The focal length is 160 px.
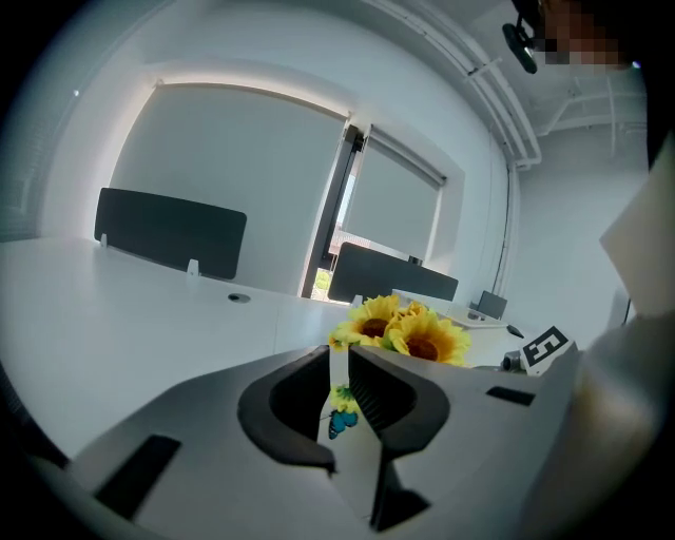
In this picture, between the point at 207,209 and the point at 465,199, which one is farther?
the point at 465,199

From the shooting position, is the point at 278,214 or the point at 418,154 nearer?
the point at 278,214

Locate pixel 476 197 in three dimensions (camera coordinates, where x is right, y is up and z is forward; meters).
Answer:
(1.056, 0.553, 0.920)

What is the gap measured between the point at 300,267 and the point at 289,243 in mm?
123

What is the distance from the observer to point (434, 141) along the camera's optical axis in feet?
2.318

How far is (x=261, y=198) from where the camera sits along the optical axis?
62.5 cm

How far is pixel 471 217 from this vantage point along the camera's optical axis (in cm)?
92.6

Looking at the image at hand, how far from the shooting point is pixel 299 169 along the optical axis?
2.139 feet

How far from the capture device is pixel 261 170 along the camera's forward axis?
0.599m

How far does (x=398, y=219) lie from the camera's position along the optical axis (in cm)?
93.3

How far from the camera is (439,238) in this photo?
39.45 inches

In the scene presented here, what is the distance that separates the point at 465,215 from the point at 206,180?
1503 millimetres

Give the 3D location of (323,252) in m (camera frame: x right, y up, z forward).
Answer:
(-0.078, 0.099, 0.878)

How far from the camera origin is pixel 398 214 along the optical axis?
92.7 centimetres

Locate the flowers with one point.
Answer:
(406,332)

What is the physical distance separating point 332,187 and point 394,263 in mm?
531

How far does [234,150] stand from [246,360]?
819 mm

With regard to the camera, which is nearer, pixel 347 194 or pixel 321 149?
pixel 321 149
